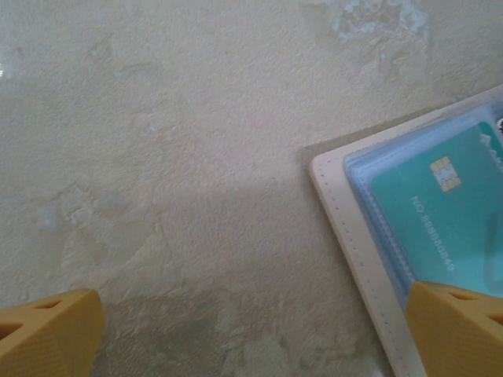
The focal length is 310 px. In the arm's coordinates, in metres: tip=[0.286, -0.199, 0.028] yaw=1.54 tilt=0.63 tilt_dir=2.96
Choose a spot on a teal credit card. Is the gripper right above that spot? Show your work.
Teal credit card: at (438, 199)
Spot straight below the gripper: (247, 291)
Gap right in the picture ≈ 0.064 m
Gap up in the picture ≈ 0.031 m
Picture right, in the arm's axes = (cos(yaw), sin(yaw)) = (cos(1.54), sin(1.54)) = (0.031, 1.000)
Picture up, in the arm's axes = (-sin(yaw), cos(yaw)) = (-1.000, 0.031)
Move = gap right × picture right + gap up × picture up = 0.064 × (0.031, 1.000) + 0.031 × (-1.000, 0.031) = (-0.029, 0.065) m
New position = tip + move = (0.286, -0.199) + (-0.029, 0.065) = (0.257, -0.134) m
Length of the move = √((-0.029)² + 0.065²) = 0.071 m
Lined up (within 0.02 m)? 0.071 ≥ 0.02, so no
